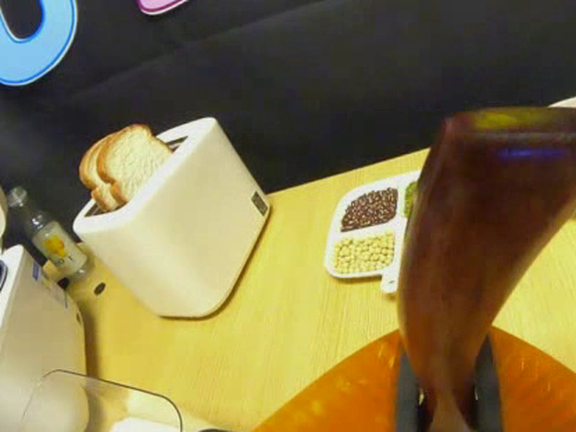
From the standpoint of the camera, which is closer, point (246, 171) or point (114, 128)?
point (246, 171)

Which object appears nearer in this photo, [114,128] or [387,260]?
[387,260]

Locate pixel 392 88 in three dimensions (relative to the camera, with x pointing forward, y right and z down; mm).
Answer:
(638, 154, -220)

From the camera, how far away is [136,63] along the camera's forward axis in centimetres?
68.2

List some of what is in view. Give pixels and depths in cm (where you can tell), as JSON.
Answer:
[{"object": "small bottle", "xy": [46, 245]}, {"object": "brown spoon handle", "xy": [483, 247], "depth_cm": 7.2}]

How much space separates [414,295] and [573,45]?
2.245 feet

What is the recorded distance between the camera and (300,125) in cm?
70.6

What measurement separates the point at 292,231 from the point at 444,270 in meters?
0.482

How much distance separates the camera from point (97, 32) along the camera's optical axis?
0.654 metres

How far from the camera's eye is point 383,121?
2.219 feet

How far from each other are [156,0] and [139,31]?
0.206 feet

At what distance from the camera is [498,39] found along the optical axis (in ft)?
1.832

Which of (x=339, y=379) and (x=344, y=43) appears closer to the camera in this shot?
(x=339, y=379)

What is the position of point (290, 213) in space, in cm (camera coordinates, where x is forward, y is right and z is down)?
(59.6, 0.4, -0.4)

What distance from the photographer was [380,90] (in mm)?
644

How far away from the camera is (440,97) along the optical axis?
0.635 m

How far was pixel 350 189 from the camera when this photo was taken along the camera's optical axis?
0.571 metres
